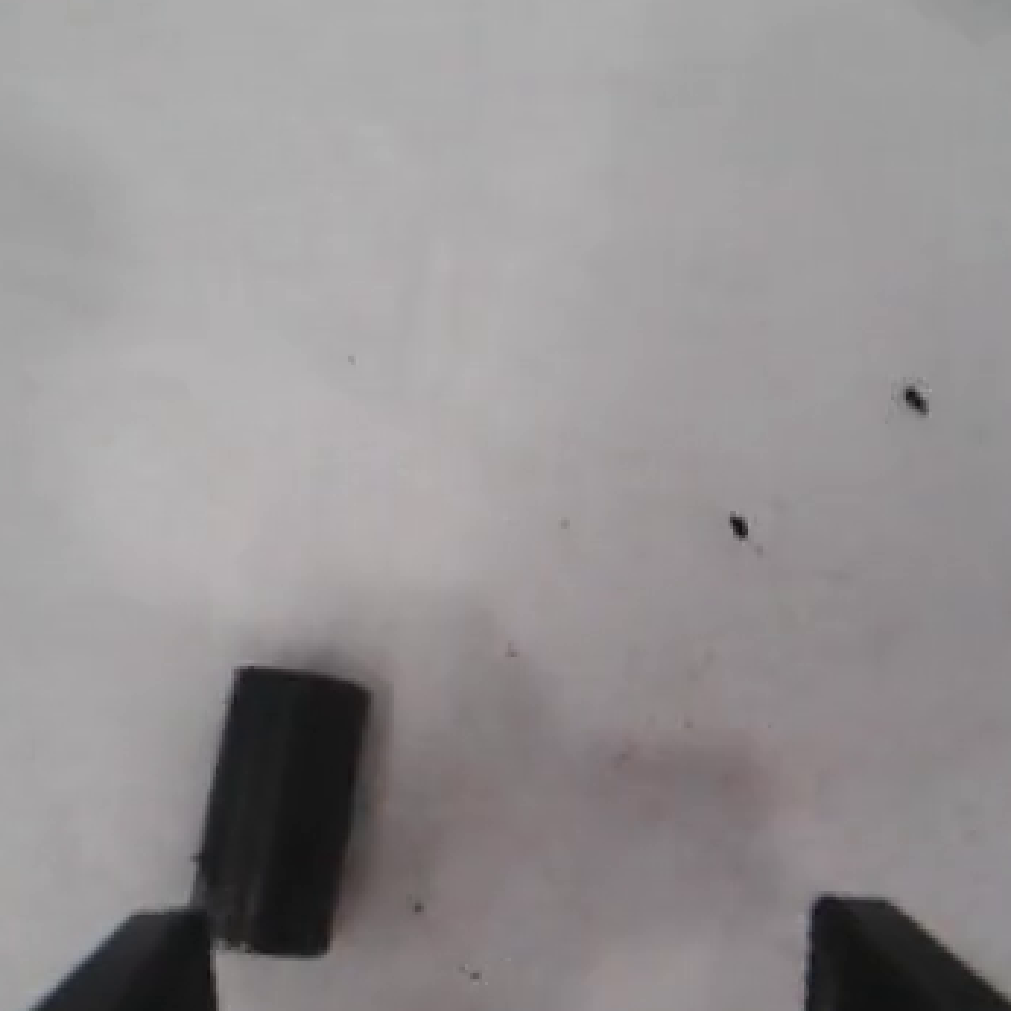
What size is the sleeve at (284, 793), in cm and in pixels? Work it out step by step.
Actual span ≈ 3.3 cm
Edges: (255, 954), (306, 672)
Apparent span = sqrt((306 - 255)^2 + (954 - 672)^2) = 287 px
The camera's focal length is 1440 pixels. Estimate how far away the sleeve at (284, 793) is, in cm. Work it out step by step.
Depth = focal length * actual span / apparent span = 1440 * 3.3 / 287 = 16.6 cm
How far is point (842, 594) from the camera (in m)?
0.193
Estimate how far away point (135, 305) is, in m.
0.195
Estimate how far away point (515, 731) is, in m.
0.188
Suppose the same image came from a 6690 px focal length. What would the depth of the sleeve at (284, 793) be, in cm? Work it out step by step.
Depth = focal length * actual span / apparent span = 6690 * 3.3 / 287 = 76.9 cm
